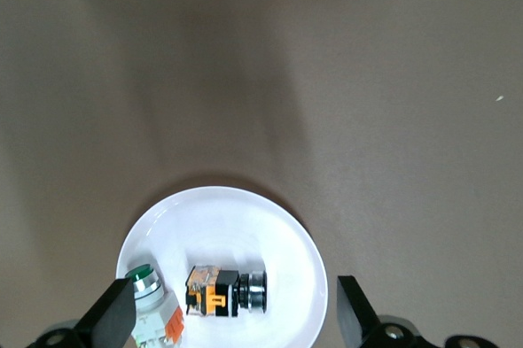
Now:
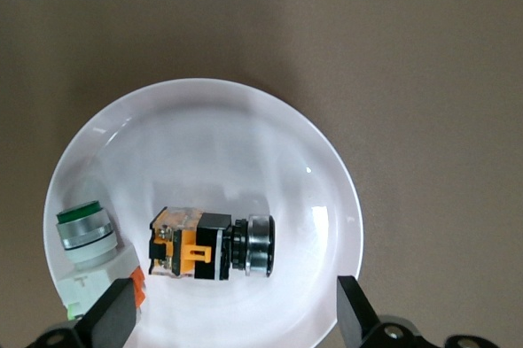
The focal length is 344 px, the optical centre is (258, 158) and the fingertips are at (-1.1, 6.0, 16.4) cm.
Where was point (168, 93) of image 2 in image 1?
[192, 195]
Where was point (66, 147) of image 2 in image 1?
[129, 231]
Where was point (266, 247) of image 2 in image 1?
[261, 293]
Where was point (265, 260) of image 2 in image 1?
[260, 302]
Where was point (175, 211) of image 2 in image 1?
[201, 269]
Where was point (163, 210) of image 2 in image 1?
[193, 269]
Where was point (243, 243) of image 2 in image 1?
[246, 291]
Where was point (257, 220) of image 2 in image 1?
[255, 274]
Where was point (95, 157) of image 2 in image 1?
[146, 234]
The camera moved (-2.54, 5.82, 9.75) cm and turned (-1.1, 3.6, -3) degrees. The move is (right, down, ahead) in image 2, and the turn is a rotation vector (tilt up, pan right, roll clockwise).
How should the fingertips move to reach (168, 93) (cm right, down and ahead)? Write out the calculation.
Match in image 1: (192, 195)
Lens distortion: small
Corrected for the turn = (192, 195) rotated by (1.1, -3.6, 3) degrees = (168, 185)
Shift in y = 185 - 93 = 92 px
Pixels from centre = 185 - 158 = 27 px
Depth = (focal length * move down - pixels from centre * move ahead) / shift = (344 * 5.82 - 27 * 9.75) / 92 = (2002.08 - 263.25) / 92 = 1738.83 / 92 = 18.9 cm
Right of the camera = (x - centre x) * depth / focal length = (168 - 258) * 18.9 / 344 = -4.9 cm
Down from the camera = (y - centre y) * depth / focal length = (93 - 158) * 18.9 / 344 = -3.6 cm
Offset = (right, down, depth) - fingertips = (-4.9, -3.6, 18.9) - (-1.1, 6.0, 16.4) = (-3.8, -9.6, 2.5) cm
If I closed now, would that point be between the fingertips? no
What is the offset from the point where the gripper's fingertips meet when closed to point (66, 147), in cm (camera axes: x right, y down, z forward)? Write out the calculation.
Match in image 1: (129, 231)
Lens distortion: small
Corrected for the turn = (129, 231) rotated by (1.1, -3.6, 3) degrees = (101, 218)
Shift in y = 218 - 147 = 71 px
Pixels from centre = 218 - 158 = 60 px
Depth = (focal length * move down - pixels from centre * move ahead) / shift = (344 * 5.82 - 60 * 9.75) / 71 = (2002.08 - 585) / 71 = 1417.08 / 71 = 20.0 cm
Right of the camera = (x - centre x) * depth / focal length = (66 - 258) * 20.0 / 344 = -11.2 cm
Down from the camera = (y - centre y) * depth / focal length = (147 - 158) * 20.0 / 344 = -0.6 cm
Offset = (right, down, depth) - fingertips = (-11.2, -0.6, 20.0) - (-1.1, 6.0, 16.4) = (-10.1, -6.6, 3.6) cm
If I closed now, would that point be between the fingertips? no
